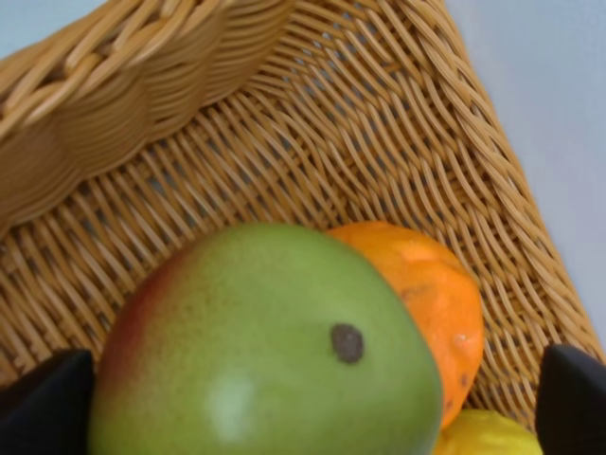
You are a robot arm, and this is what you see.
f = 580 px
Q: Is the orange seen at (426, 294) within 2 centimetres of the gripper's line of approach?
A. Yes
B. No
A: B. No
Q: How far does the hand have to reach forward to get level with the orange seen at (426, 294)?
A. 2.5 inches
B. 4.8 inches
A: A. 2.5 inches
